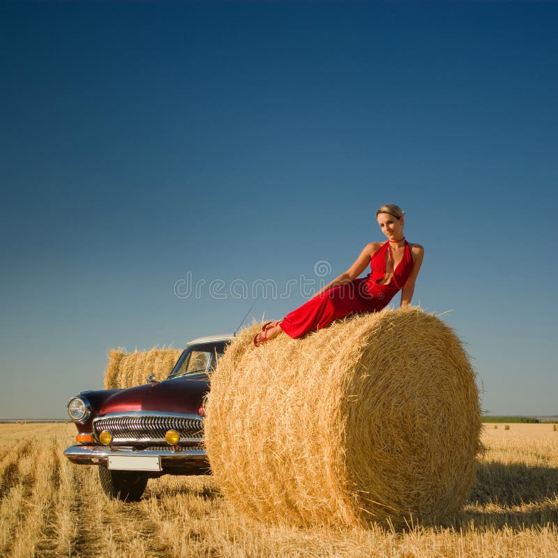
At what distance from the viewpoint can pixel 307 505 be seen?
4.42 meters

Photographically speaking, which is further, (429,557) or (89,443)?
(89,443)

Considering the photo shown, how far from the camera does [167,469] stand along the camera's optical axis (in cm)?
528

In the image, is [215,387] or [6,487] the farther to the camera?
[6,487]

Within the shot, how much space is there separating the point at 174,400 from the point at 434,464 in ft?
8.00

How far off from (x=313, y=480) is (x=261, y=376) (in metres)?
0.97

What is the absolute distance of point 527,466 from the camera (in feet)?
25.5

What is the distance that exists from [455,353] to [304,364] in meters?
1.52

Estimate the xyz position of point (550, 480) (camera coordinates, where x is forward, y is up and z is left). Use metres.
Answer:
(6.64, -2.34, -3.16)

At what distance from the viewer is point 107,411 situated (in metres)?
5.79

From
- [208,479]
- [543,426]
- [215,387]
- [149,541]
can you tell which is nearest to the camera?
[149,541]

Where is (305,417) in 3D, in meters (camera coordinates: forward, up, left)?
(4.27, -1.04, -0.20)

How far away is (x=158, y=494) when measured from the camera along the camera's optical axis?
662 centimetres

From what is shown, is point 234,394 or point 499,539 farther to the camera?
point 234,394

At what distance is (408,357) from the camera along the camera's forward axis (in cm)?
478

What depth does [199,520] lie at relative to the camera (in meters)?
4.94

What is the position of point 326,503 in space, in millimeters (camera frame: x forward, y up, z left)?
(4285, -1683, -359)

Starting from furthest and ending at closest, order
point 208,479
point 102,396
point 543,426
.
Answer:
point 543,426
point 208,479
point 102,396

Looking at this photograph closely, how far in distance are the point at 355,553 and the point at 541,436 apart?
11870mm

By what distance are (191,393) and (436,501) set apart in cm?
243

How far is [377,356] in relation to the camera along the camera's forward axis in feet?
14.8

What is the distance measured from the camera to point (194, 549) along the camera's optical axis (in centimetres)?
407

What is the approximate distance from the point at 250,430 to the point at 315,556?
1203 mm
